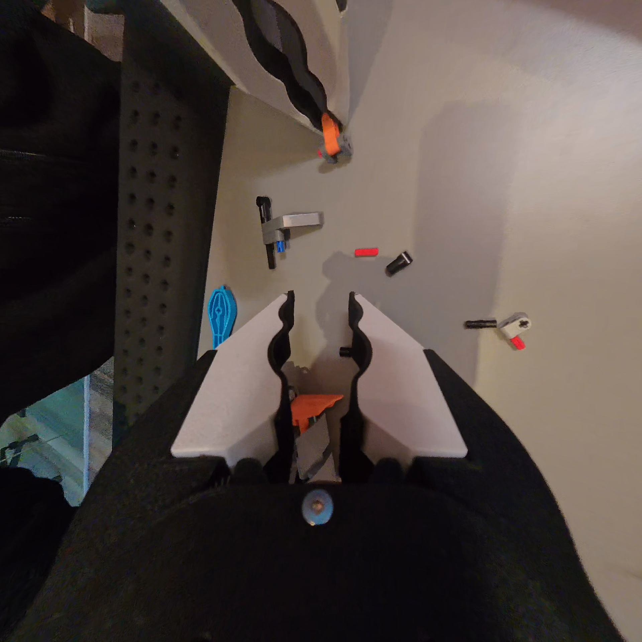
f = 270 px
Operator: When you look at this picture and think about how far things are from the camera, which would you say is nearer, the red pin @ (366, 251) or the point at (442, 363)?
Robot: The point at (442, 363).
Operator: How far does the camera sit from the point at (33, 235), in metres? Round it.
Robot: 0.21 metres.
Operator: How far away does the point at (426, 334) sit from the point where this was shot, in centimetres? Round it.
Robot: 18 centimetres.
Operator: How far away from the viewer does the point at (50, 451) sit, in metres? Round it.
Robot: 2.15 metres.
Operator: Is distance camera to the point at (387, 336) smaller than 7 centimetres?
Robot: No.
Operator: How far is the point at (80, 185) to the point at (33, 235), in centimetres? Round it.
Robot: 6 centimetres.
